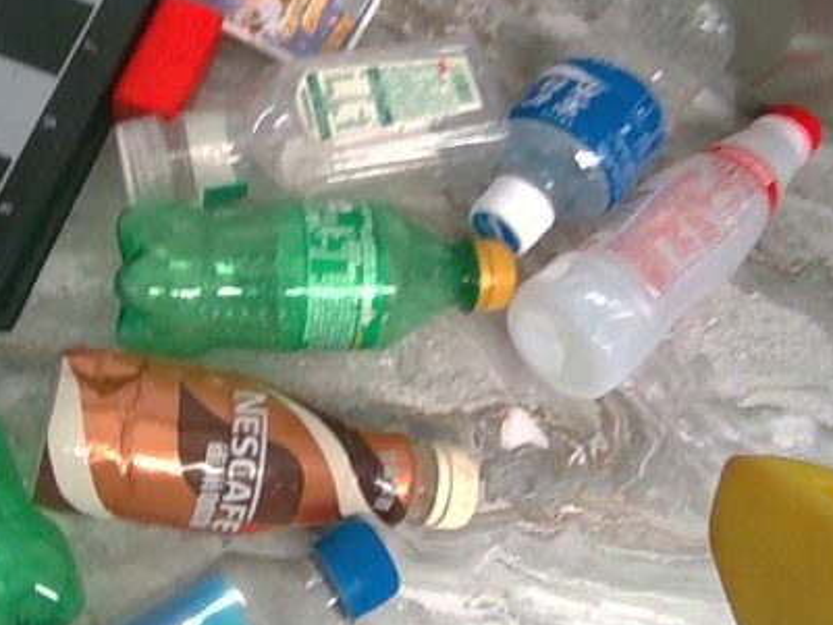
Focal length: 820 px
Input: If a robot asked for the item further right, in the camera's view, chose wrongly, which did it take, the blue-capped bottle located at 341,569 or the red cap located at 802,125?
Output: the blue-capped bottle
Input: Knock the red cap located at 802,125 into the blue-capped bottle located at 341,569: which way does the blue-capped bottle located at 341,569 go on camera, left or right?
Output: left
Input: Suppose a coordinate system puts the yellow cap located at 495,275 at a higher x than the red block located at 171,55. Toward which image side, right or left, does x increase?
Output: right
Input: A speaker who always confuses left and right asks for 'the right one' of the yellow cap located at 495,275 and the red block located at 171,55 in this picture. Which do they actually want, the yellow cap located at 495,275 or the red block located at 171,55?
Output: the red block
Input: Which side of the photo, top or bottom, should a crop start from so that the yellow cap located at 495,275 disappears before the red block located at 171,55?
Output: bottom
